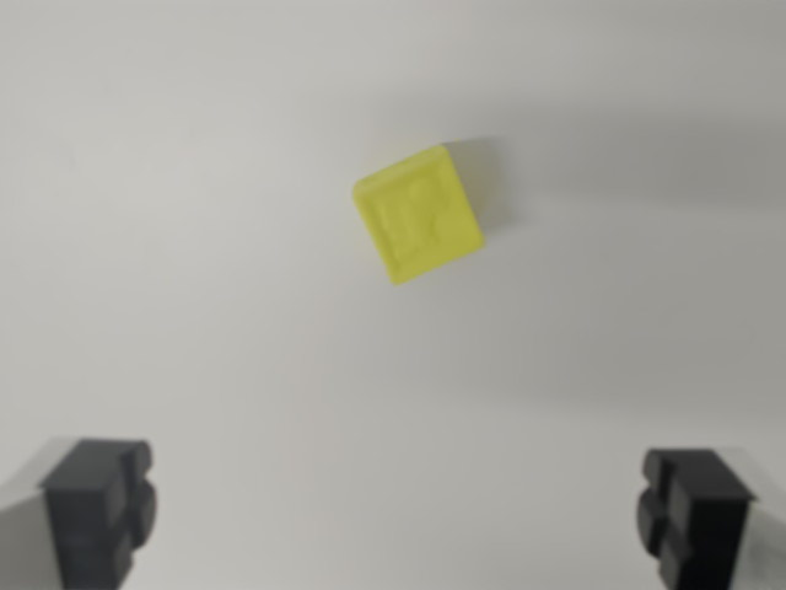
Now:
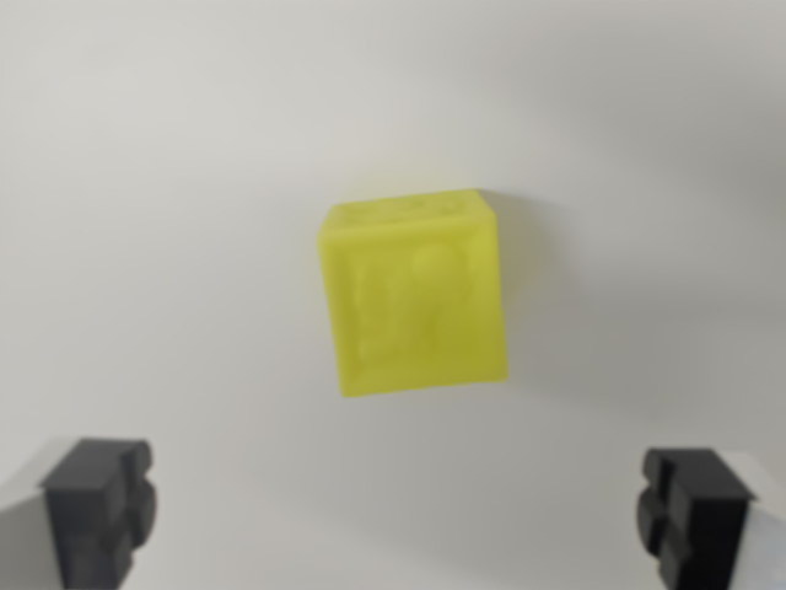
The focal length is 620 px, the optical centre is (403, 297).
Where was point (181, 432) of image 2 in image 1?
[304, 356]
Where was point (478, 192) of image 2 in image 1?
[442, 144]
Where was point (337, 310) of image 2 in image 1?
[375, 235]
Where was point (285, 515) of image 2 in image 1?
[385, 394]
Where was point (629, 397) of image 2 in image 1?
[585, 249]
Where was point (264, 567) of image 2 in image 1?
[381, 434]
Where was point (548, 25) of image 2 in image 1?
[454, 29]
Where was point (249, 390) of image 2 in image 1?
[339, 316]
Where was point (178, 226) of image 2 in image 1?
[268, 223]
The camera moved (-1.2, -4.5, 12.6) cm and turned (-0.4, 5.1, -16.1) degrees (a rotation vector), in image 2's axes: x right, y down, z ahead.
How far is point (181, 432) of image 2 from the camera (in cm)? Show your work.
Match in image 1: (304, 356)
Lens distortion: small
Corrected for the turn = (304, 356) rotated by (0.4, -5.1, 16.1) degrees = (235, 315)
Parallax in y = 315 - 432 = -117 px
Pixels from centre = 315 - 297 = 18 px
Depth = (focal length × move down - pixels from centre × move ahead) / parallax = (620 × (-4.5) - 18 × 12.6) / (-117) = (-2790 - 226.8) / (-117) = -3016.8 / (-117) = 25.8 cm
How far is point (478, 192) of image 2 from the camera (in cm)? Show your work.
Match in image 1: (442, 144)
Lens distortion: small
Corrected for the turn = (442, 144) rotated by (0.4, -5.1, 16.1) degrees = (429, 149)
Parallax in x = 429 - 478 = -49 px
Pixels from centre = 429 - 403 = 26 px
Depth = (focal length × move right - pixels from centre × move ahead) / parallax = (620 × (-1.2) - 26 × 12.6) / (-49) = (-744 - 327.6) / (-49) = -1071.6 / (-49) = 21.9 cm
